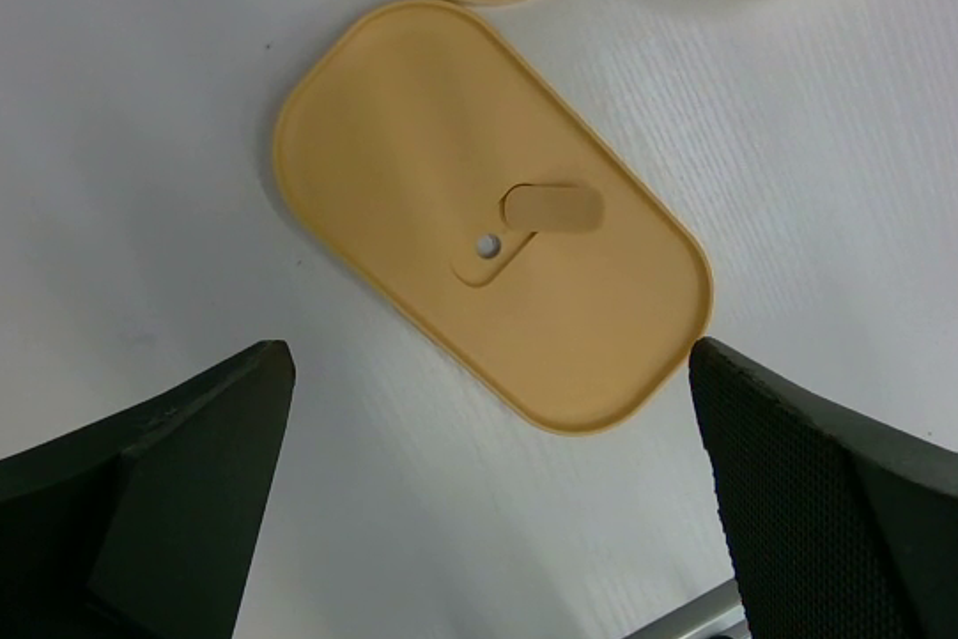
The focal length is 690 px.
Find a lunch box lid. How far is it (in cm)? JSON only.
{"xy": [489, 197], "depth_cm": 27.1}
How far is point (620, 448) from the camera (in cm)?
30.3
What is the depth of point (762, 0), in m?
0.281
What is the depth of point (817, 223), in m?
0.301
